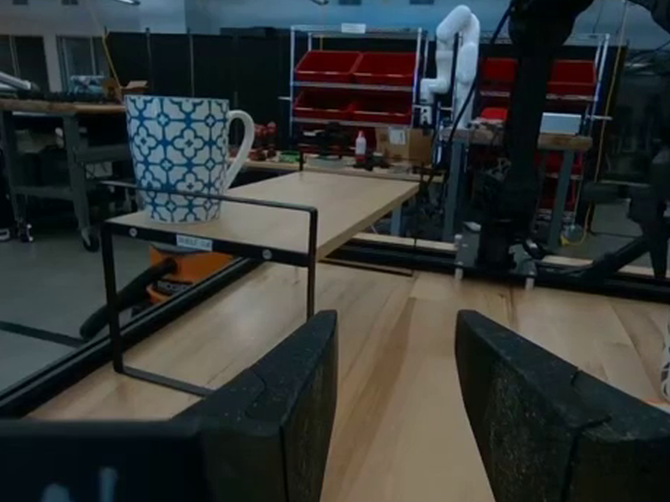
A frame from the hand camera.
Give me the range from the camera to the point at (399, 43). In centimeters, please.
About 376.3 centimeters.

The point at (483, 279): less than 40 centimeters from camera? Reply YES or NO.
NO.

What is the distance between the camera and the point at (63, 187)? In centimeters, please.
About 352.2 centimeters.

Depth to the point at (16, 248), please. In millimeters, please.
About 3389 millimeters.

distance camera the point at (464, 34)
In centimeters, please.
About 244.8 centimeters.

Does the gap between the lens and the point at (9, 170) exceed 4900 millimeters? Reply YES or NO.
NO.

